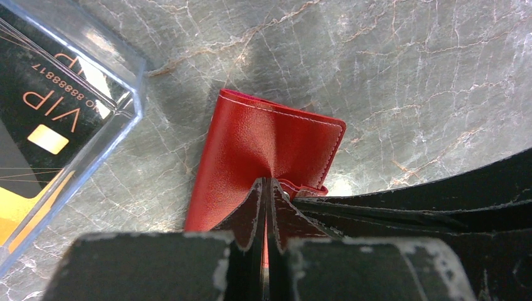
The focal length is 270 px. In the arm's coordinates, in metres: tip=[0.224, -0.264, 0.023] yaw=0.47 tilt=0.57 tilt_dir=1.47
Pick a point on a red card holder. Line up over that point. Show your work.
Red card holder: pixel (272, 140)
Where the gripper would land: (257, 171)
Gap right in the picture: about 0.004 m
Gap up in the picture: about 0.025 m
Picture right, in the arm's axes = (cos(yaw), sin(yaw)) = (cos(0.47), sin(0.47)) = (0.892, 0.453)
Picture up, in the arm's axes = (-sin(yaw), cos(yaw)) = (-0.453, 0.892)
Move = gap right * picture right + gap up * picture up = 0.004 * (0.892, 0.453) + 0.025 * (-0.453, 0.892) = (-0.008, 0.024) m
New position = tip + move = (0.224, -0.264) + (-0.008, 0.024) = (0.216, -0.240) m
Length of the move = sqrt((-0.008)^2 + 0.024^2) = 0.025 m
Lined up before the move (within 0.02 m)? 0.025 >= 0.02, so no
